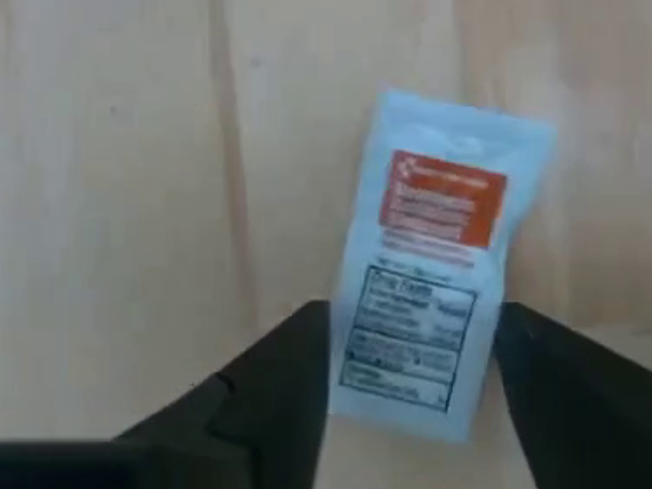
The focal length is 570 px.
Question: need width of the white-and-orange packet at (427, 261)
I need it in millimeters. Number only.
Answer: 30

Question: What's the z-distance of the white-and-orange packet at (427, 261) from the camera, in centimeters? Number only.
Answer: 10.4

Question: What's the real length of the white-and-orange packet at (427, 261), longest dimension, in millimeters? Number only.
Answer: 61

